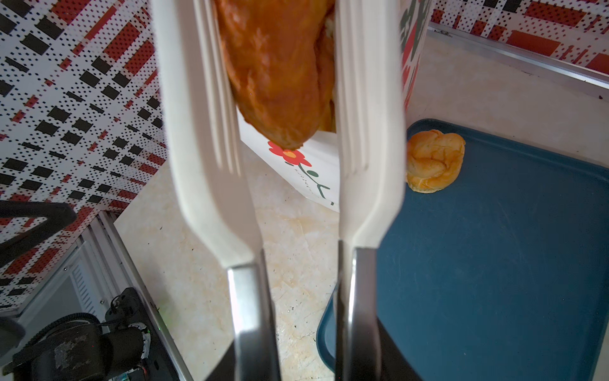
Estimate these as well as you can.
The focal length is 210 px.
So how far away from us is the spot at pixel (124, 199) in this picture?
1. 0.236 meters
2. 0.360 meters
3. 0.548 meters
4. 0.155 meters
3. 0.548 meters

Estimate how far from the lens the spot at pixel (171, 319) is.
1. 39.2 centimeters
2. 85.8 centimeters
1. 39.2 centimeters

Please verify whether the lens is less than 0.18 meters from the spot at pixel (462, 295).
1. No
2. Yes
1. No

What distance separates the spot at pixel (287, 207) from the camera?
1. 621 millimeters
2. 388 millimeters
2. 388 millimeters

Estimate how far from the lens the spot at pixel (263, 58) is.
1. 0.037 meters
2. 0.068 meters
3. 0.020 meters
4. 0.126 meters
2. 0.068 meters

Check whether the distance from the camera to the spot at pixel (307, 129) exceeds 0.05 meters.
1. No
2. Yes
2. Yes

